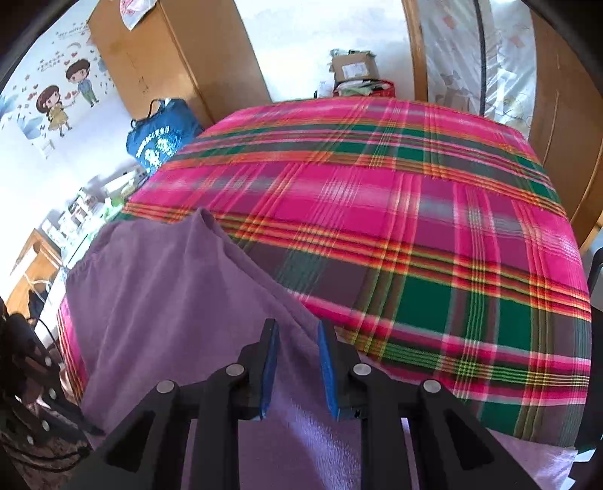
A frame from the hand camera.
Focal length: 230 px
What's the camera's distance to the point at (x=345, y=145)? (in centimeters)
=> roughly 28.8 cm
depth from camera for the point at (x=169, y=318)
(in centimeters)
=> roughly 16.5 cm
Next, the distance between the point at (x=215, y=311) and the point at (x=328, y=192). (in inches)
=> roughly 6.4 in
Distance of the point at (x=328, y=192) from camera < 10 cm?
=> no
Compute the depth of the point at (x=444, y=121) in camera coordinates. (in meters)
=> roughly 0.290 m
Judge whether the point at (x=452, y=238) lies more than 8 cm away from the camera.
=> yes
